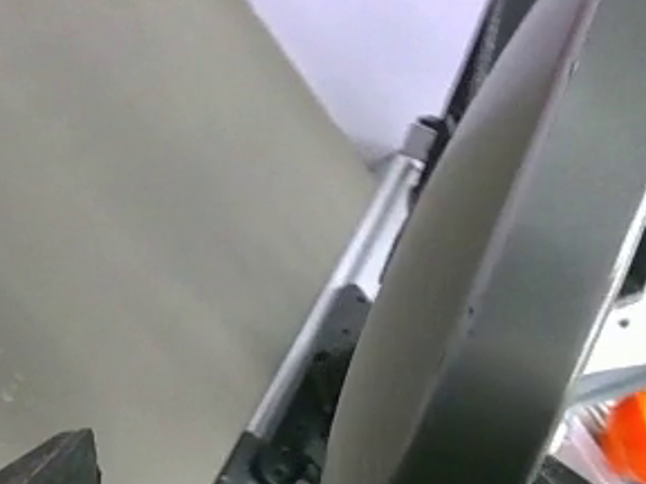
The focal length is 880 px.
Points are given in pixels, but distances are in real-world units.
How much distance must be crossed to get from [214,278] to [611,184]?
46.0cm

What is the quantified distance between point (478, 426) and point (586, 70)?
3.6 centimetres

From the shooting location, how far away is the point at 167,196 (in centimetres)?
53.3

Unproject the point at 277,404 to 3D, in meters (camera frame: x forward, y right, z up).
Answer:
(0.524, -0.028, -0.099)

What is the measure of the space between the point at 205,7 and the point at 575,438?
20.74 inches

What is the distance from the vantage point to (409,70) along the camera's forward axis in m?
0.770

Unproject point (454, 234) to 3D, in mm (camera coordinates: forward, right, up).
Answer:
(102, 15, 1)

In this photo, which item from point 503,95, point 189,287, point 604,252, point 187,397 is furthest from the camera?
point 189,287

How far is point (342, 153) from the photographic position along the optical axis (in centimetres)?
73.8

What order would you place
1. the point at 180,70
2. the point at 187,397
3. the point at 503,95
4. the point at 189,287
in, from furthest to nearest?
the point at 180,70 > the point at 189,287 > the point at 187,397 > the point at 503,95

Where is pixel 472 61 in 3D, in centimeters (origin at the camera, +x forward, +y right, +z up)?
(20.3, 3.3, 4.0)

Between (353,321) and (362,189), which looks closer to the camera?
(353,321)

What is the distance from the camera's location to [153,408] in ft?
1.470

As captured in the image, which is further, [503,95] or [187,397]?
[187,397]

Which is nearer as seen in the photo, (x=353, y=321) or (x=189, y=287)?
(x=189, y=287)

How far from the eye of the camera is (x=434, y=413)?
87 mm

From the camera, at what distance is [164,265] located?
1.659 ft

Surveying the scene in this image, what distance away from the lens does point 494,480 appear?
3.47 inches

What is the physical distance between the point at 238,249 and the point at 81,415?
0.187 m

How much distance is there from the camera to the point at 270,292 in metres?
0.574

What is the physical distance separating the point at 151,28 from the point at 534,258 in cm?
54.7

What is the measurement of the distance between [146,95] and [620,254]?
506mm

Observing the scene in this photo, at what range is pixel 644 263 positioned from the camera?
0.224 meters
